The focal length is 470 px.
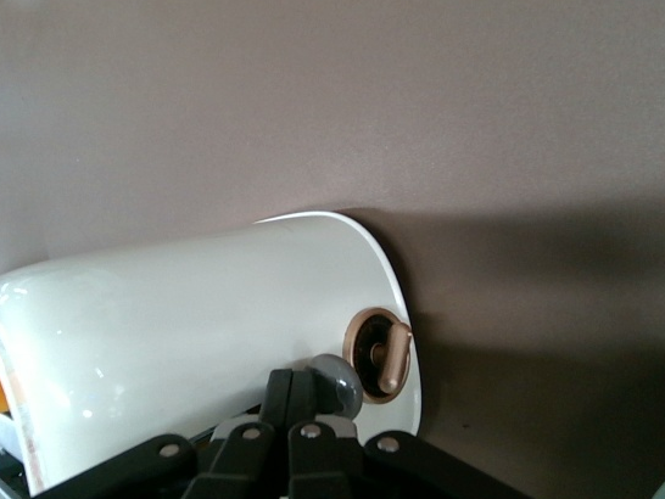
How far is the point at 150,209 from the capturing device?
0.408m

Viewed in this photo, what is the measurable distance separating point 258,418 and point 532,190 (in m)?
0.136

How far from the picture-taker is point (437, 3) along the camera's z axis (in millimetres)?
203

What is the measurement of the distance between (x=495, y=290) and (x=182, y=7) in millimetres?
294

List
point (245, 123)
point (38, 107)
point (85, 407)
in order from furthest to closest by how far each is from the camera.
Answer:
1. point (38, 107)
2. point (245, 123)
3. point (85, 407)

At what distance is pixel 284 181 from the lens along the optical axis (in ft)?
0.935

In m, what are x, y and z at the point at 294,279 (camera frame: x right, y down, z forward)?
(-0.015, 0.012, 0.183)

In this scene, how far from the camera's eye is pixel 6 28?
2.015 feet

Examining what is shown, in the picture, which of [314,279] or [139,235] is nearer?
[314,279]

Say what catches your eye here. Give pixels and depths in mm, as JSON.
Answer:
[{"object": "grey round button", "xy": [341, 383], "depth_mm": 161}, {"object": "toaster", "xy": [178, 329], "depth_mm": 149}, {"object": "copper dial", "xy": [380, 355], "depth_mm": 191}]

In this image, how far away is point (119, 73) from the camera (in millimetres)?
413

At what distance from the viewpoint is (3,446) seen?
0.210 meters

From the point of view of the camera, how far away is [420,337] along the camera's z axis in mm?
233

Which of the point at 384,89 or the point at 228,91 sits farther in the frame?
the point at 228,91

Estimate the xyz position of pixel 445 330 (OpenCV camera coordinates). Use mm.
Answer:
(53, 38, 223)

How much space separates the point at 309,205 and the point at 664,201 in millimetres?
170

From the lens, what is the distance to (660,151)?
0.157 metres

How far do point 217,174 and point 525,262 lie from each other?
220 millimetres
